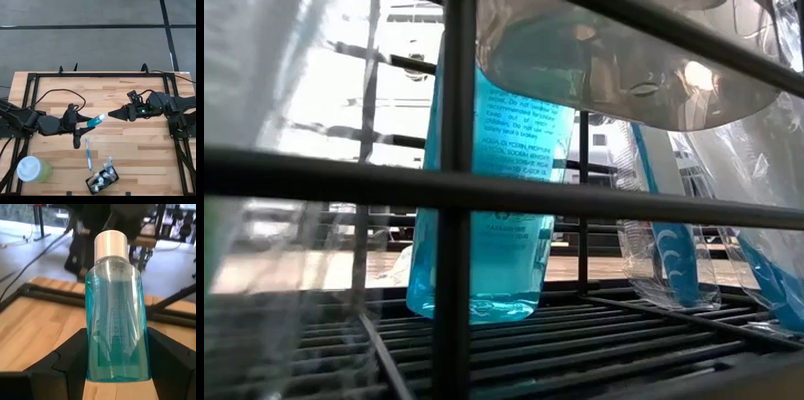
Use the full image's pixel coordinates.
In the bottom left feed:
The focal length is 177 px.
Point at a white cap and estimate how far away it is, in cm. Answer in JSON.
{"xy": [109, 244], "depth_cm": 10.7}
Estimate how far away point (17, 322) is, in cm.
59.0
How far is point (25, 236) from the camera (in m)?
4.47
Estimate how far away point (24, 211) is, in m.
4.55
